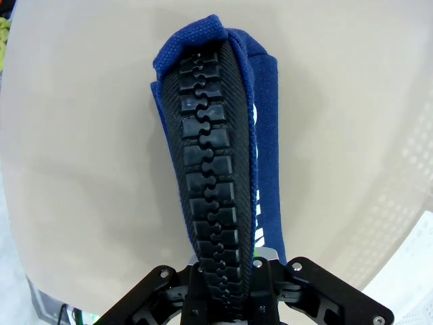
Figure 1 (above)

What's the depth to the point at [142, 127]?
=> 165 mm
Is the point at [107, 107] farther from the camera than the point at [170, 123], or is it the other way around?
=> the point at [107, 107]
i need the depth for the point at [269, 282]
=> 90 mm
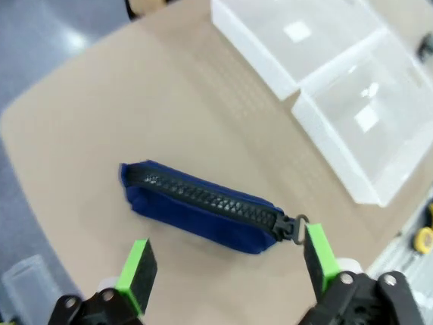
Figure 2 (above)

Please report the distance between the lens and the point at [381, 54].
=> 474 mm
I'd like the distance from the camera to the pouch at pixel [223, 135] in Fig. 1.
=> 70 mm
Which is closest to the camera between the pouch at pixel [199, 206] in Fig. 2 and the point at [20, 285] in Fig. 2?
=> the pouch at pixel [199, 206] in Fig. 2
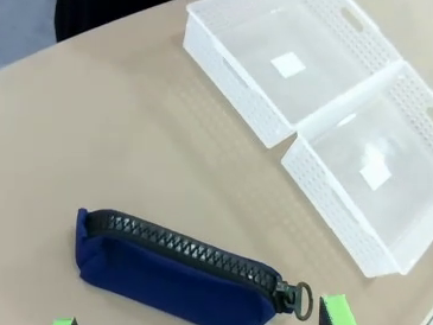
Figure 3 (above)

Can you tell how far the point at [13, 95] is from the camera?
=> 487 mm
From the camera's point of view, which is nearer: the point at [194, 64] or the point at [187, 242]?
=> the point at [187, 242]
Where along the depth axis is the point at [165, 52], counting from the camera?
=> 584 mm
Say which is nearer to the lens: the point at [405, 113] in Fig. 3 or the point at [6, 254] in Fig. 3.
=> the point at [6, 254] in Fig. 3
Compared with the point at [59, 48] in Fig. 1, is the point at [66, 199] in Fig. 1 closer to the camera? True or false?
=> false
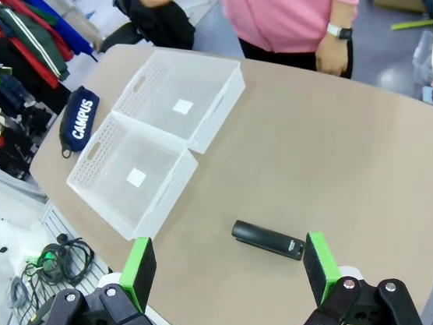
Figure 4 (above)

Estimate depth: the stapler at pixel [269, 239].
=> 423 mm
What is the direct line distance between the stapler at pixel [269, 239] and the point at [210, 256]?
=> 128 mm
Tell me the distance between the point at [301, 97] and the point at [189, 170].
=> 277 mm
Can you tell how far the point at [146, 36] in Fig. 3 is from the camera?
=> 588 mm
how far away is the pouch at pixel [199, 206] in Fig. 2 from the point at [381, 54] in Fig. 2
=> 491 mm
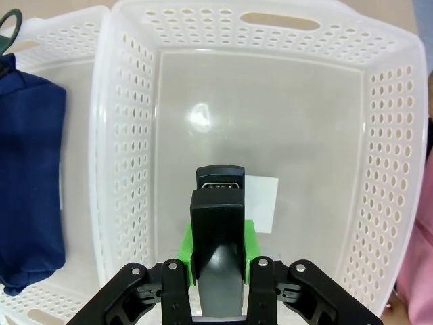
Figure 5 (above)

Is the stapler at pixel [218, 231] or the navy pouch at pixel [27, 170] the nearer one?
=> the stapler
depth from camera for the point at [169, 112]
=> 201 mm
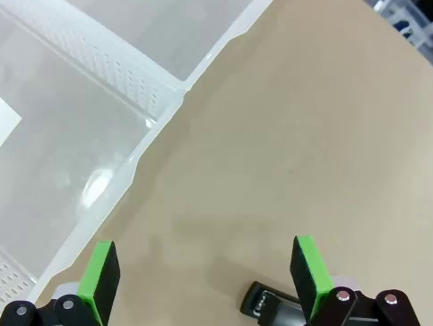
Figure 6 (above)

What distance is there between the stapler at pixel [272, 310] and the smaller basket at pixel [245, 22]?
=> 230 mm
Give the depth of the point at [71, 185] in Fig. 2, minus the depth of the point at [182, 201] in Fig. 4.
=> -198 mm
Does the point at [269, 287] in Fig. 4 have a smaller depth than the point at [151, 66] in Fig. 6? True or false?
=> false
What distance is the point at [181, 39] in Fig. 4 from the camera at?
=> 2057 mm
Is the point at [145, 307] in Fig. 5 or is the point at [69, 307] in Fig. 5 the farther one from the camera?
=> the point at [69, 307] in Fig. 5
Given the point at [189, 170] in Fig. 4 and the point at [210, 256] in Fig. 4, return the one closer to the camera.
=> the point at [210, 256] in Fig. 4
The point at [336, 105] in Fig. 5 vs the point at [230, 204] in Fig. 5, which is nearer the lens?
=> the point at [230, 204] in Fig. 5
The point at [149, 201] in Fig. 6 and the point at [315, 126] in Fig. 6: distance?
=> 179 mm
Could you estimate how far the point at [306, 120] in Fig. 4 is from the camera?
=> 535 mm
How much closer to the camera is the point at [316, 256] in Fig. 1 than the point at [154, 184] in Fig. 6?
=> 65 mm
